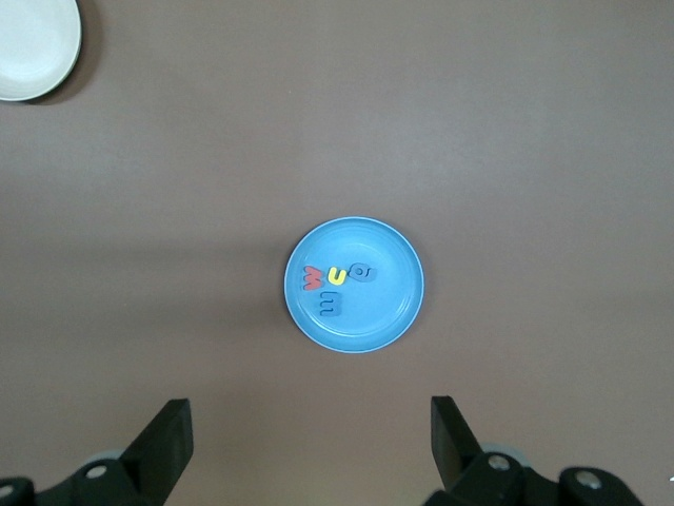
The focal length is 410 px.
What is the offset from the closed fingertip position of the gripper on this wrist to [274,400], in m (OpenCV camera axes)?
(-0.090, 0.166, 0.467)

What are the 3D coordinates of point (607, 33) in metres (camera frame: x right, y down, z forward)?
(0.363, -0.300, 0.547)

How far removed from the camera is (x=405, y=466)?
64.4 cm

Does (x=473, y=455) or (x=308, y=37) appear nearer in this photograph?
(x=473, y=455)

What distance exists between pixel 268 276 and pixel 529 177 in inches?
15.81

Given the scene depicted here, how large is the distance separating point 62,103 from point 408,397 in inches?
26.07

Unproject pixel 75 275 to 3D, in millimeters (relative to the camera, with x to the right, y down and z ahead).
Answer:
(-396, 31, 606)

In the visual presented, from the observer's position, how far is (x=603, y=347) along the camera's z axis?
2.003 ft

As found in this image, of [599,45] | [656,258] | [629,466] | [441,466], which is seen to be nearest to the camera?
[441,466]

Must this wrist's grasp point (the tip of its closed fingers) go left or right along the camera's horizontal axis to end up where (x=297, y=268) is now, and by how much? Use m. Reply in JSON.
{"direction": "left", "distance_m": 0.049}

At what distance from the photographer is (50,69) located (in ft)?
1.834

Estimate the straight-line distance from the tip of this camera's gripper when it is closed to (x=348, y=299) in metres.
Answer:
0.437

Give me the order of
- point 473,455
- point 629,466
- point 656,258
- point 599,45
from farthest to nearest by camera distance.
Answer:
point 629,466 → point 656,258 → point 599,45 → point 473,455

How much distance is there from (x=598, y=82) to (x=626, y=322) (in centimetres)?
34.9

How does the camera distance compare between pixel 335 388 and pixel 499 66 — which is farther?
pixel 335 388

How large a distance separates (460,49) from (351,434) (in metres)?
0.588

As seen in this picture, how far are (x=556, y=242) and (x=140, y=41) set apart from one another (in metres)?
0.653

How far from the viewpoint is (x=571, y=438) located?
2.074 feet

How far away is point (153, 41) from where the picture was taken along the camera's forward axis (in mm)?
557

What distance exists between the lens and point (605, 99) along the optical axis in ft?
1.836

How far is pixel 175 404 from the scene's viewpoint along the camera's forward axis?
0.145m

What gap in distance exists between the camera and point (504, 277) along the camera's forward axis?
1.959 feet

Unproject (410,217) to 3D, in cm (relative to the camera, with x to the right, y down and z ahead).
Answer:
(10.2, -5.3, 58.7)

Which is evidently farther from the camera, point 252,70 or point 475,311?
point 475,311

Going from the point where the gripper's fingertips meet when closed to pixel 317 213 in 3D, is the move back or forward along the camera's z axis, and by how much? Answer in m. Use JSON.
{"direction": "forward", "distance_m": 0.424}

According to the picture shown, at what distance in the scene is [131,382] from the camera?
0.629 meters

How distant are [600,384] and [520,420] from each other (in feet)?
0.436
